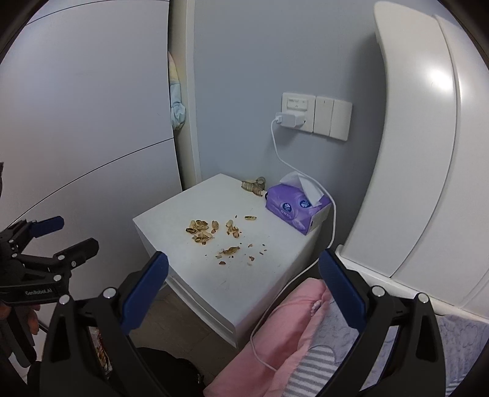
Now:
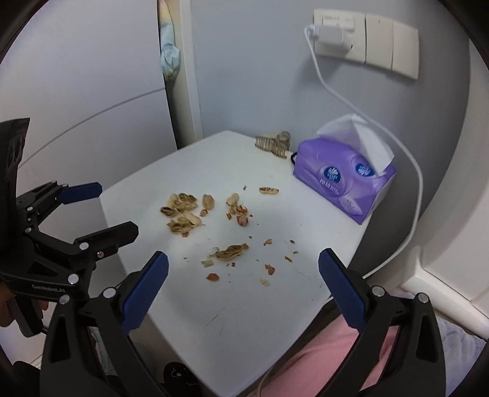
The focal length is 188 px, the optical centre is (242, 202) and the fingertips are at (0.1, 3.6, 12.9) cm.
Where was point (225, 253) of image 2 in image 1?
[227, 251]
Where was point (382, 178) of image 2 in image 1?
[317, 207]
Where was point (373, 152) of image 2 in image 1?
[310, 193]
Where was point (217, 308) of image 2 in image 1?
[225, 277]
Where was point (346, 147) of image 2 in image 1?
[296, 190]
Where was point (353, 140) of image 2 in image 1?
[299, 186]
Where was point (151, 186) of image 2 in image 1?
[174, 214]
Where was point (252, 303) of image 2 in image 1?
[243, 274]
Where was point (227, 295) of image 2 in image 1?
[230, 271]
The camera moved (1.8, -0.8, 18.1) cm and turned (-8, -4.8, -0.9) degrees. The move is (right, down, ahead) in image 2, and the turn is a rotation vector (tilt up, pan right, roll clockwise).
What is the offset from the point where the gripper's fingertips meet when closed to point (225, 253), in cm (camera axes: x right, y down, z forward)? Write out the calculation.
Match in image 1: (227, 251)
Lens distortion: small
Without the rotation = (227, 251) rotated by (8, 4.8, 0.9) degrees = (242, 224)
Parallax in y = 224 - 253 = -29 px
Pixels from centre = 224 - 202 = 22 px
Depth = (focal length × move down - pixels from centre × move ahead) / parallax = (188 × (-0.8) - 22 × 18.1) / (-29) = (-150.4 - 398.2) / (-29) = -548.6 / (-29) = 18.9 cm
Right of the camera ≈ -1.8 cm
Down from the camera ≈ 5.3 cm
From the fingertips = (right, down, depth) - fingertips = (-1.8, 5.3, 18.9) - (0.1, 3.6, 12.9) = (-1.9, 1.7, 6.0) cm
Between the fingers? no
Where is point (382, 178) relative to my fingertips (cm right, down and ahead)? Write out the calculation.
Match in image 1: (317, 207)
Lens distortion: too large to triangulate
Depth by eye ≈ 17.8 cm
Right of the camera ≈ 16.8 cm
Down from the camera ≈ -2.9 cm
From the fingertips = (right, down, depth) - fingertips = (16.8, -2.9, 17.8) - (0.1, 3.6, 12.9) = (16.7, -6.5, 4.9) cm
Between the fingers? no
